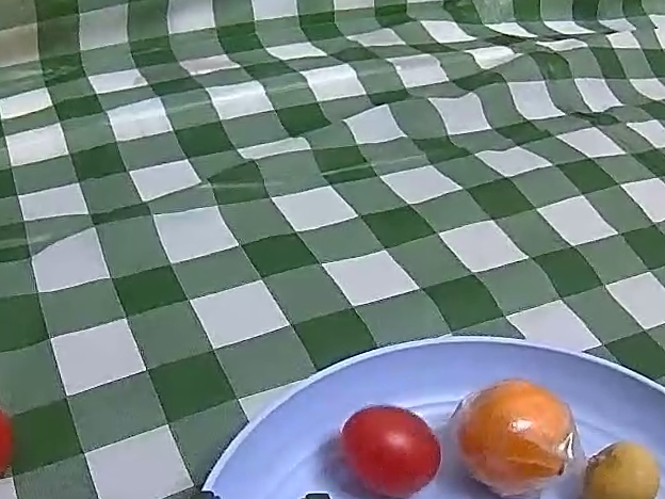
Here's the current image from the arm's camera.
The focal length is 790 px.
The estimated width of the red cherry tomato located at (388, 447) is 28 mm.
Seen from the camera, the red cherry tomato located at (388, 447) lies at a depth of 248 mm.
